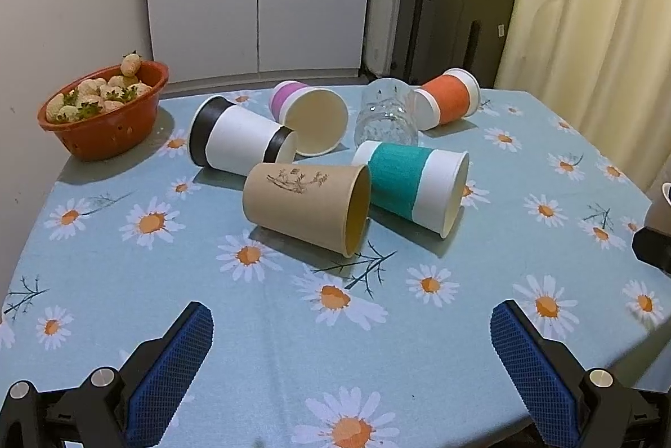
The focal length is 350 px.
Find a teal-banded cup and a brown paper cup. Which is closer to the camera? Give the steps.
Teal-banded cup: pixel (419, 183), depth: about 26.8 cm
Brown paper cup: pixel (316, 204), depth: about 23.9 cm
Comparison: 23.9 < 26.8
Closer to the camera: brown paper cup
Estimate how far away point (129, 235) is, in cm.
26.4
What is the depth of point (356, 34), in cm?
153.8
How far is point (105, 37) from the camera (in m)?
0.850
